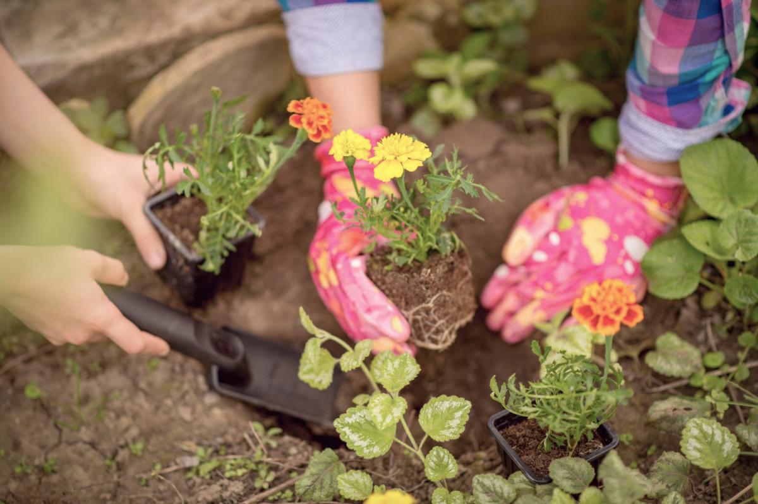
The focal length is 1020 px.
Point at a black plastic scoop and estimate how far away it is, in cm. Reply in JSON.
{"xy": [235, 359], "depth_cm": 89.2}
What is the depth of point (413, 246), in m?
0.83
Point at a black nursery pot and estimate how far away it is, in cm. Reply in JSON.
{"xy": [522, 466], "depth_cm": 75.3}
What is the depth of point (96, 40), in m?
0.99
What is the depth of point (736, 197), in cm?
86.7
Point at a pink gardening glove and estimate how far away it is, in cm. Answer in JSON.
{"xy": [348, 260], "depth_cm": 85.9}
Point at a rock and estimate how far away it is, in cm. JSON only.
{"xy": [208, 69], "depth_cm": 102.1}
